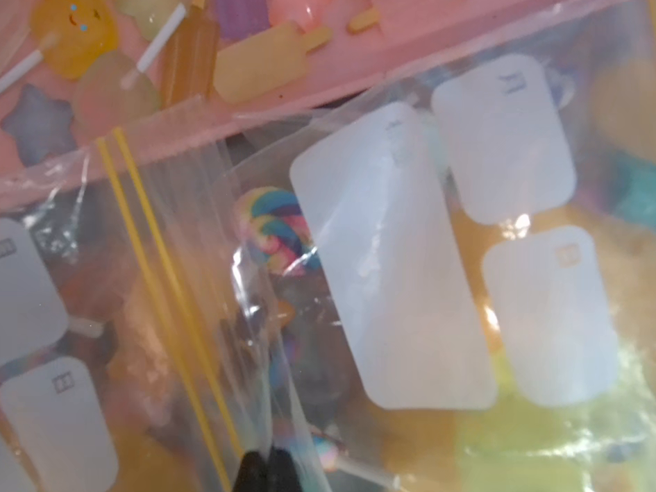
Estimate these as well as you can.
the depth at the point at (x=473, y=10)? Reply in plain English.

Estimated at 5.4 inches.

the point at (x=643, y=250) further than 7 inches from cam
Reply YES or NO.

NO

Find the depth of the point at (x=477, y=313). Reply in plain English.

Around 3.8 inches.

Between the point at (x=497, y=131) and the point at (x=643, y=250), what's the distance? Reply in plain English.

Roughly 1.3 inches in a straight line.

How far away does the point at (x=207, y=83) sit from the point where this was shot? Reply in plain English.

The camera is 5.0 inches from the point at (x=207, y=83).

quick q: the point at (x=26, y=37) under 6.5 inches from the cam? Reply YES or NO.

YES

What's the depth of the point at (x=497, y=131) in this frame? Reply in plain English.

Roughly 3.6 inches.

